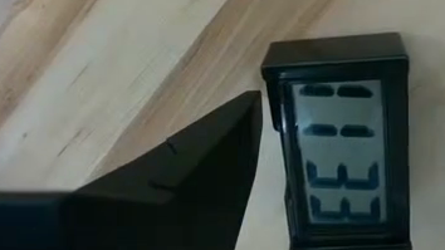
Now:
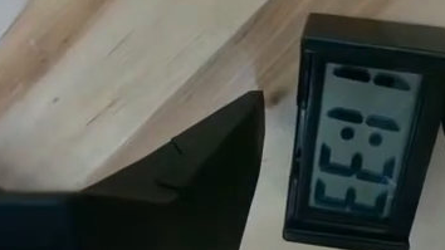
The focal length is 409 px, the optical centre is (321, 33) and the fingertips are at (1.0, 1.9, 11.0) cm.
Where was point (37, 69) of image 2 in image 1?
[5, 107]
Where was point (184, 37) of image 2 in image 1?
[137, 64]
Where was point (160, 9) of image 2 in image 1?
[112, 40]
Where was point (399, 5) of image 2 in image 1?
[330, 14]
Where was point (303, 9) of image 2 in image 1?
[244, 26]
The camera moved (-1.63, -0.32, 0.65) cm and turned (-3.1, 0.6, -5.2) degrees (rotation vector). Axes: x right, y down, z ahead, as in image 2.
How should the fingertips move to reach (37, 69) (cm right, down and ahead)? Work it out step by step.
Match in image 1: (5, 107)
Lens distortion: small
Without the rotation = (5, 107) rotated by (3.1, -0.6, 5.2) degrees = (-4, 56)
Shift in x = -4 - 37 = -41 px
Pixels from centre = -4 - 321 = -325 px
Depth = (focal length · move right - pixels from centre · move ahead) / shift = (409 · (-1.63) - (-325) · 0.65) / (-41) = (-666.67 - (-211.25)) / (-41) = -455.42 / (-41) = 11.1 cm
Right of the camera = (x - centre x) · depth / focal length = (37 - 321) · 11.1 / 409 = -7.7 cm
Down from the camera = (y - centre y) · depth / focal length = (69 - 33) · 11.1 / 409 = 1.0 cm
From the fingertips = (right, down, depth) - fingertips = (-7.7, 1.0, 11.1) - (1.0, 1.9, 11.0) = (-8.7, -0.9, 0.1) cm
Would closing now pinch that exact spot? no
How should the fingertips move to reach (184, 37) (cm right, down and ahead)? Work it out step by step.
Match in image 1: (137, 64)
Lens distortion: small
Without the rotation = (137, 64) rotated by (3.1, -0.6, 5.2) degrees = (131, 25)
Shift in x = 131 - 184 = -53 px
Pixels from centre = 131 - 321 = -190 px
Depth = (focal length · move right - pixels from centre · move ahead) / shift = (409 · (-1.63) - (-190) · 0.65) / (-53) = (-666.67 - (-123.5)) / (-53) = -543.17 / (-53) = 10.2 cm
Right of the camera = (x - centre x) · depth / focal length = (184 - 321) · 10.2 / 409 = -3.4 cm
Down from the camera = (y - centre y) · depth / focal length = (37 - 33) · 10.2 / 409 = 0.1 cm
From the fingertips = (right, down, depth) - fingertips = (-3.4, 0.1, 10.2) - (1.0, 1.9, 11.0) = (-4.4, -1.8, -0.8) cm
Would closing now pinch that exact spot? no
